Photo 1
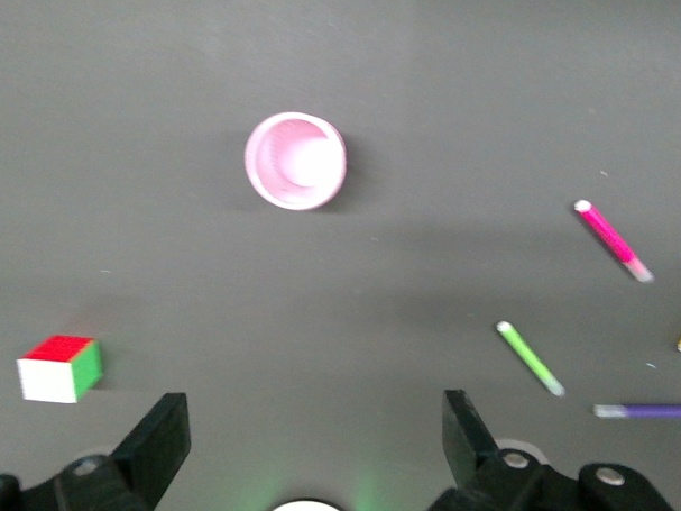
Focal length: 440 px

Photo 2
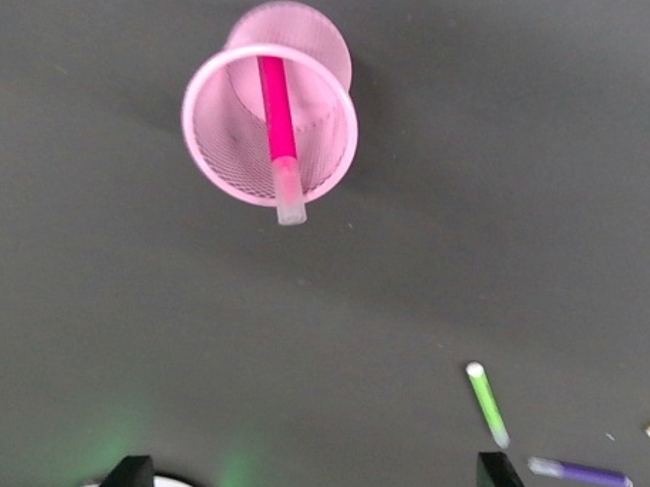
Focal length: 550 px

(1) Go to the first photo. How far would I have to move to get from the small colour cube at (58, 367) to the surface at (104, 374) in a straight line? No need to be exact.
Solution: 8 centimeters
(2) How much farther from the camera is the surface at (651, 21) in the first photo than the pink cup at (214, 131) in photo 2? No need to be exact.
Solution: 12 centimeters
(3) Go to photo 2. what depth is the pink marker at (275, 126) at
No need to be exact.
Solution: 30 centimeters
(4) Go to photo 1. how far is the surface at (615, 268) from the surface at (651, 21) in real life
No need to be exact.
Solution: 27 centimeters
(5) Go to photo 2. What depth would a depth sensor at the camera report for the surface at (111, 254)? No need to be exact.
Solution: 46 centimeters
